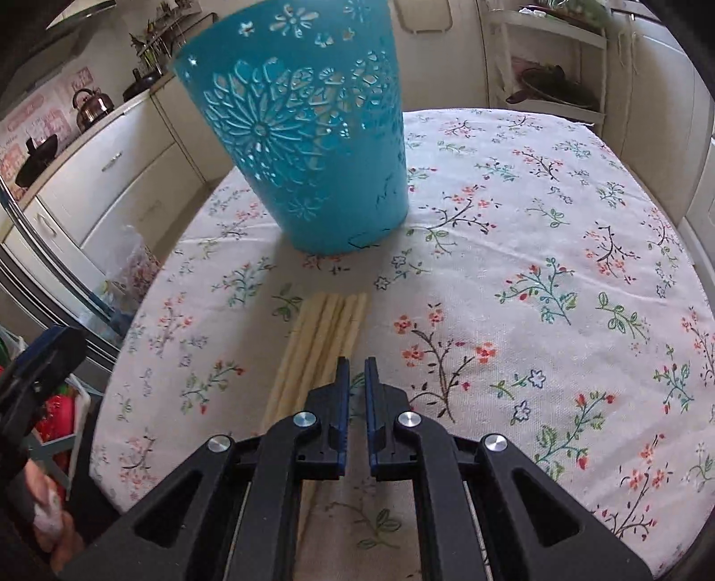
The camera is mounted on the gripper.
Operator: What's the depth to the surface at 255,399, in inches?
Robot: 5
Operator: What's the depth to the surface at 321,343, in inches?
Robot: 6
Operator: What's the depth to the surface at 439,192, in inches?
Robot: 8
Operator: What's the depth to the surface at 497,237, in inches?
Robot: 6
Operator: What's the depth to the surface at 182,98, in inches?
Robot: 33
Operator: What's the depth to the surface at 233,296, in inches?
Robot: 7
